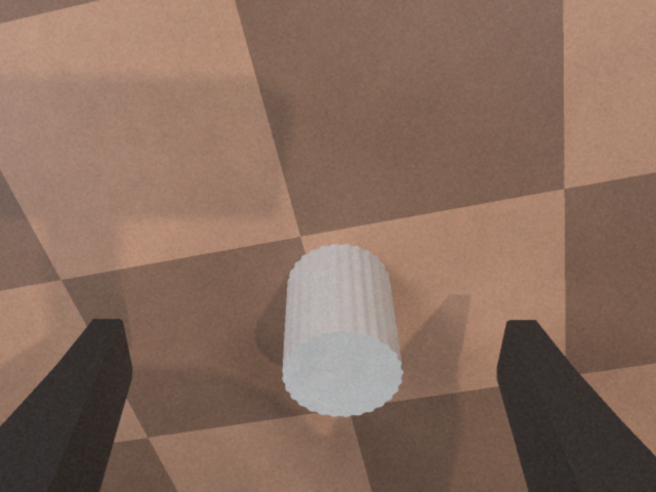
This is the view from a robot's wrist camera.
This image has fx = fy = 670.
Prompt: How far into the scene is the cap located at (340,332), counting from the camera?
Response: ~0.118 m

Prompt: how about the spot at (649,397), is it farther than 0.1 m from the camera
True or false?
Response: true

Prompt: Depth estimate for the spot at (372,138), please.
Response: ~0.126 m

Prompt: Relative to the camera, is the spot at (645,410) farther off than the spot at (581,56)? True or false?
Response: true

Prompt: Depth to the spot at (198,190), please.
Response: ~0.132 m

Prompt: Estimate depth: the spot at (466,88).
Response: ~0.121 m

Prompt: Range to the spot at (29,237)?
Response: ~0.138 m

